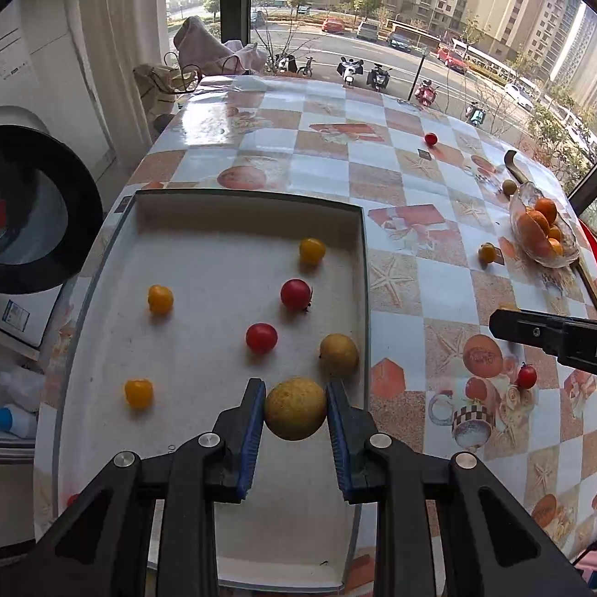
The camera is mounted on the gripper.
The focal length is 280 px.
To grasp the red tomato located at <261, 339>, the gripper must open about 21mm.
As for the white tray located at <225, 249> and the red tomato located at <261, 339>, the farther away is the white tray.
